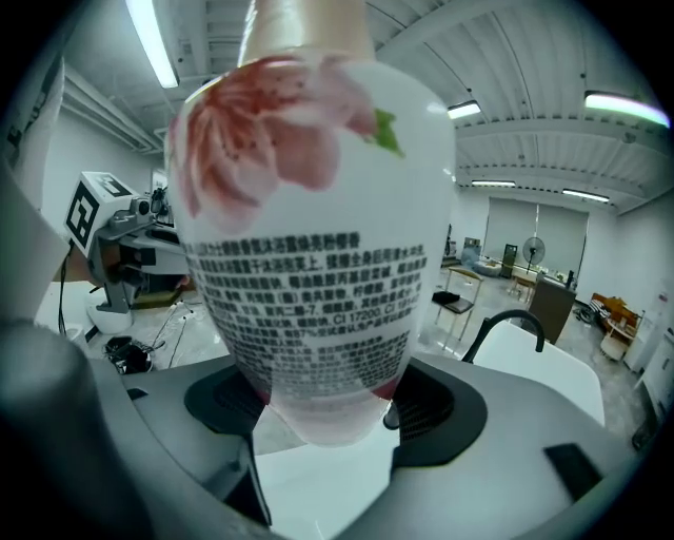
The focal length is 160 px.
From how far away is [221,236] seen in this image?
6.4cm

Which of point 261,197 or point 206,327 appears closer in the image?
point 261,197

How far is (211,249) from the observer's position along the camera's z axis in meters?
0.07

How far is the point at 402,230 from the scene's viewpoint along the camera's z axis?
6.8cm

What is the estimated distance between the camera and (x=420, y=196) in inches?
2.60

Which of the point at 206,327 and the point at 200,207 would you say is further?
the point at 206,327

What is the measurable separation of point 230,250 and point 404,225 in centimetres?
8.1

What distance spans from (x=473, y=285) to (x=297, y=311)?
164.32 inches

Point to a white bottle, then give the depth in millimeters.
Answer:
(315,244), 65 millimeters

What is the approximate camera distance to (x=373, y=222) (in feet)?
0.21

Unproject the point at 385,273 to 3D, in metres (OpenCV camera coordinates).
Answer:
(0.022, 0.002, 0.071)

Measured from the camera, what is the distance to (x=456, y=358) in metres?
1.13

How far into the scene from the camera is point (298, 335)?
0.07 m

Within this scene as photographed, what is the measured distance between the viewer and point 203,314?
57.30 inches

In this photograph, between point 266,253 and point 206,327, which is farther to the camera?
point 206,327

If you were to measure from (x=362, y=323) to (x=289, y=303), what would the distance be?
0.04 m

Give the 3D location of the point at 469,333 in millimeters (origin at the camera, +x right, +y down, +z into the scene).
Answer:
(1486, 719, 1417)

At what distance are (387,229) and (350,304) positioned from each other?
37 millimetres
